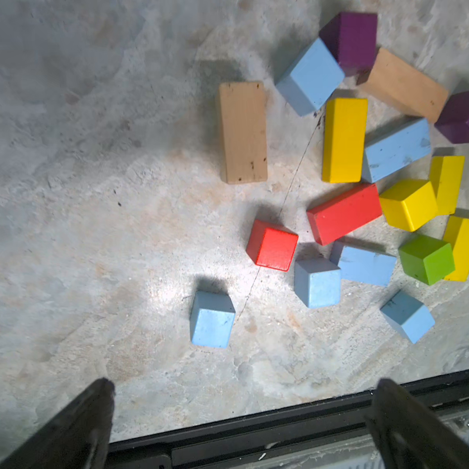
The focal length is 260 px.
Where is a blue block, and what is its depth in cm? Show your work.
Pixel: (311, 79)
Edges: (293, 63), (330, 94)
Apparent size = √((330 − 293)² + (94 − 63)²) = 48 px
Actual size ≈ 3.3 cm
Distance from the camera = focal length × actual size / apparent size = 260 × 3.3 / 48 = 17.9 cm
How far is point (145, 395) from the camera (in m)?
0.242
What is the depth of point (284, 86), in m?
0.190
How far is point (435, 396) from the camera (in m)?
0.327
